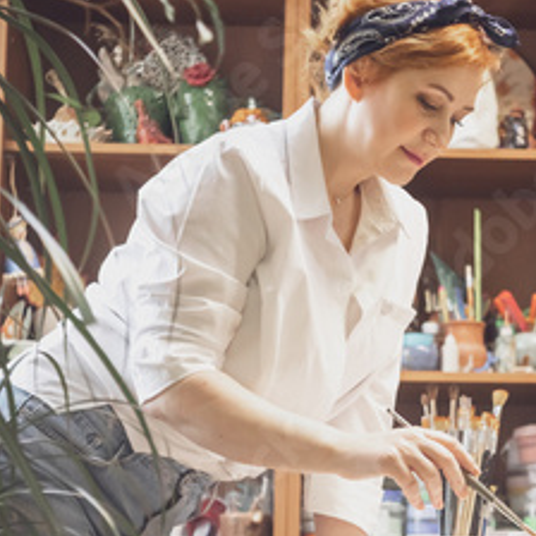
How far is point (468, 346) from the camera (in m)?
3.400
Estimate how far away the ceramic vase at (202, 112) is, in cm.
346.7
